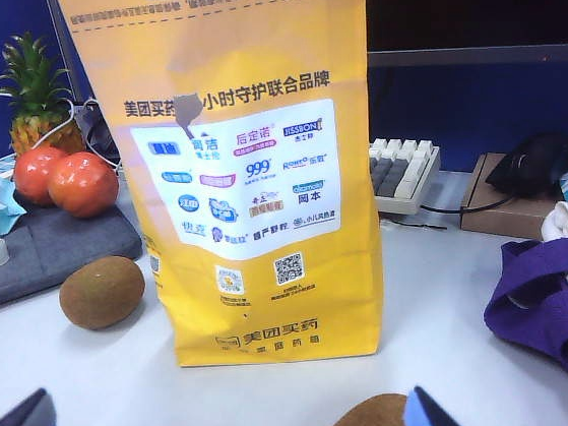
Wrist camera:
What is the depth value of pixel (58, 408)?
[A] 7.8 cm [B] 3.8 cm [C] 32.9 cm [D] 16.0 cm

C

What is the depth value of pixel (183, 373)?
[A] 64.8 cm [B] 35.0 cm

B

What is the depth value of pixel (168, 385)?
[A] 34.1 cm [B] 15.8 cm

A

What is the depth value of pixel (482, 406)?
[A] 50.7 cm [B] 84.4 cm [C] 30.5 cm

C

What is the depth value of pixel (176, 54)?
[A] 22.4 cm [B] 14.9 cm

A

What is the depth value of pixel (153, 135)?
[A] 40.1 cm [B] 25.3 cm [C] 16.0 cm [D] 63.5 cm

B

Give the depth of pixel (78, 245) relative to the camera.
[A] 30.8 cm [B] 82.2 cm [C] 50.3 cm

C

